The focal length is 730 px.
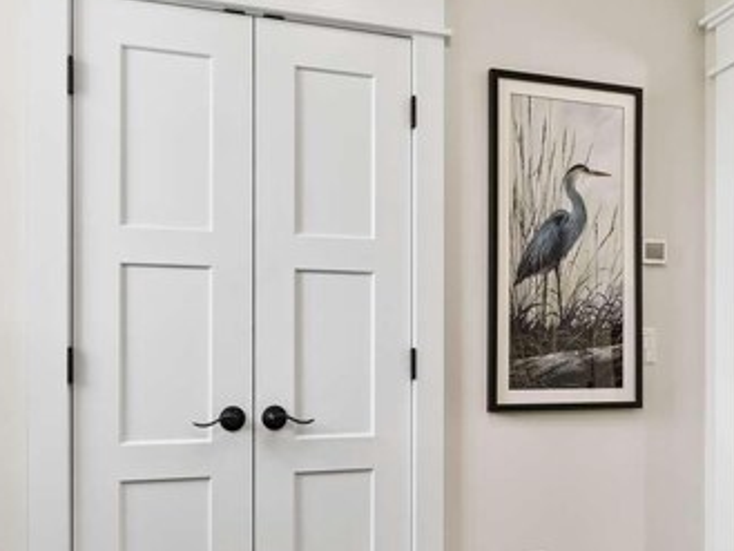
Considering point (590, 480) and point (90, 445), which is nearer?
point (90, 445)

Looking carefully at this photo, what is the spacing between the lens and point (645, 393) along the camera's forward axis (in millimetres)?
2394

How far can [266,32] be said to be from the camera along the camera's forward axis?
2.17m

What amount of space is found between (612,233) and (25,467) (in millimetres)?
1892

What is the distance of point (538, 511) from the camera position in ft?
7.43

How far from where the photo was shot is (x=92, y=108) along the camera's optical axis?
2.04 m

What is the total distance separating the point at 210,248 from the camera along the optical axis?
206 cm

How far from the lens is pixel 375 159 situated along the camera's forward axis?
7.30ft

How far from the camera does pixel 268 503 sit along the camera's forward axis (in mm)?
2041

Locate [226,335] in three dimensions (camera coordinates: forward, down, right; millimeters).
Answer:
(2055, 175, -393)

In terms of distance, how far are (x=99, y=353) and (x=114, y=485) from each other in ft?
1.18

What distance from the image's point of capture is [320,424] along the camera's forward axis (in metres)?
2.11

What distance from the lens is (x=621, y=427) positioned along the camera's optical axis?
236 centimetres

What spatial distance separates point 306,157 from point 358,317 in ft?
1.61

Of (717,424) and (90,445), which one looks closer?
(90,445)

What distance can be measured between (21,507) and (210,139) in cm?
111

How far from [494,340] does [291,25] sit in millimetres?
1111

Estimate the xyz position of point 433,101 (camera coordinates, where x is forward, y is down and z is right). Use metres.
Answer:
(2.26, -0.52, 0.21)

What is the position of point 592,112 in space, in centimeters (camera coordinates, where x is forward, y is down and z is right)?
(242, -53, 74)

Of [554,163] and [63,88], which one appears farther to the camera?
[554,163]

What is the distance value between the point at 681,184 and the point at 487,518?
132 centimetres
